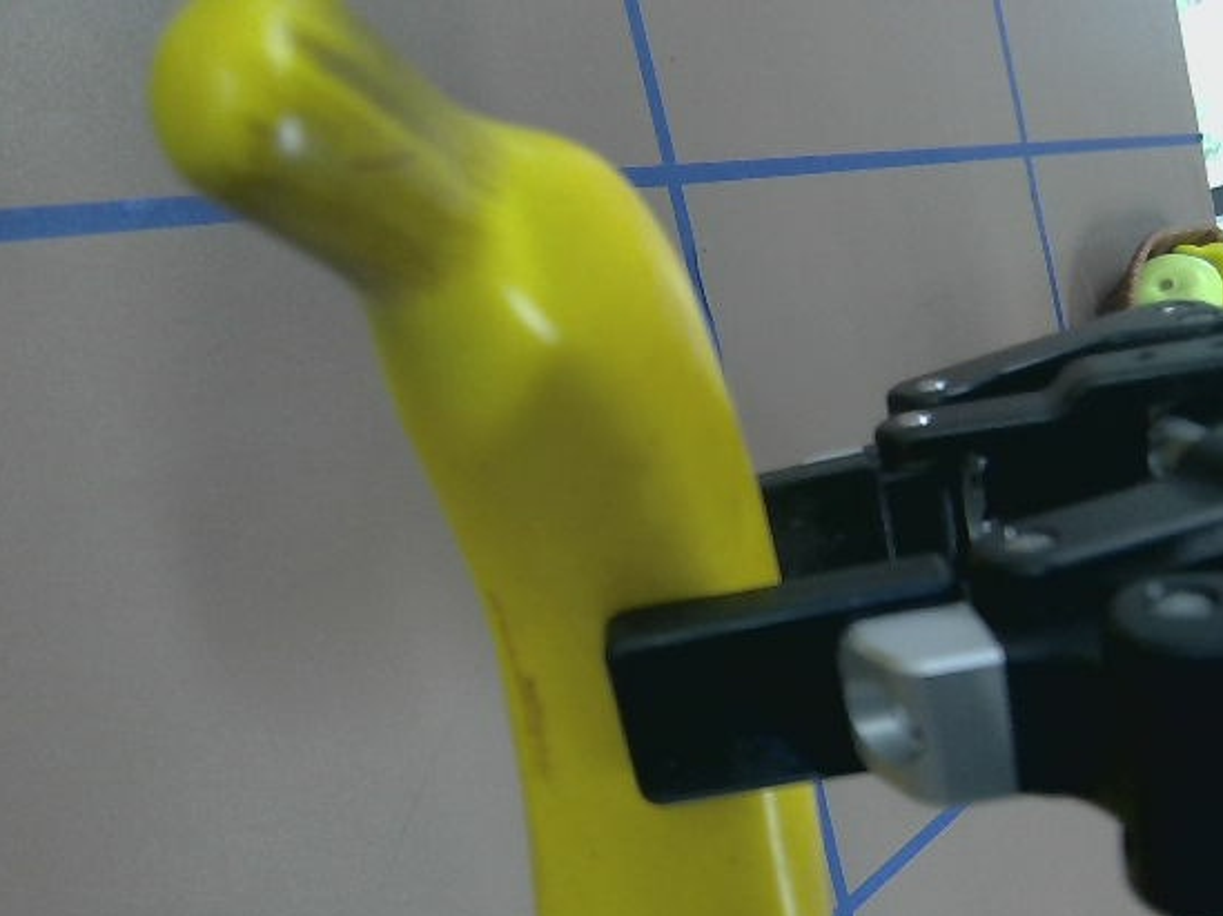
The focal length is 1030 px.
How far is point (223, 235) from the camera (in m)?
0.36
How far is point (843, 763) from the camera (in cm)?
11.2
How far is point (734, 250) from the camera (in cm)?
54.1
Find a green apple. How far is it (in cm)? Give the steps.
Position in the image: (1177, 277)
Opposite edges: (1139, 279), (1221, 279)
Size in pixels = 1221 - 1139 = 82 px
Actual size ≈ 6.1 cm
Depth = focal length × actual size / size in pixels = 1030 × 6.1 / 82 = 76.6 cm
